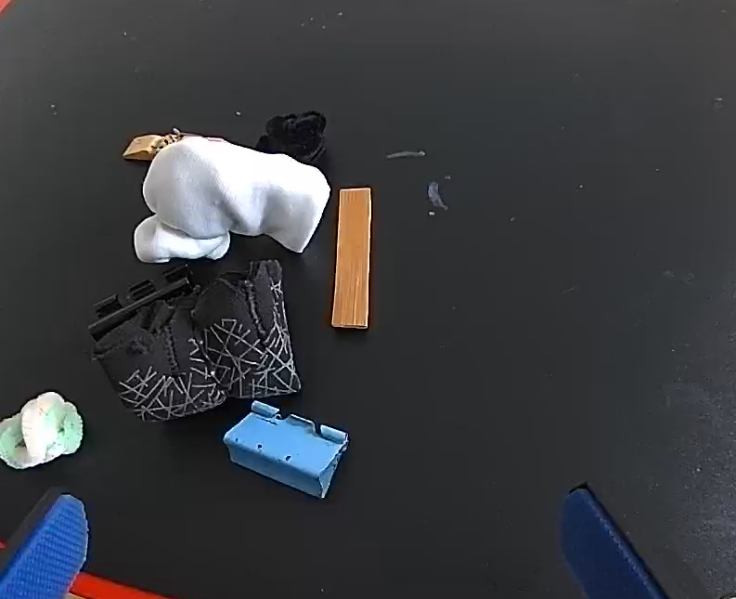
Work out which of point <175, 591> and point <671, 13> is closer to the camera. Point <175, 591>.
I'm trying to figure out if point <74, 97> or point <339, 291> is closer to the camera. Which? Point <339, 291>.
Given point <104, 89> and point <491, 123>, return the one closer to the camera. Point <491, 123>.
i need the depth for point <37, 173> 25.6 centimeters.
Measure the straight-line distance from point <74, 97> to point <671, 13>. 36.2 centimeters.
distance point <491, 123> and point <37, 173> 22.5 centimeters.
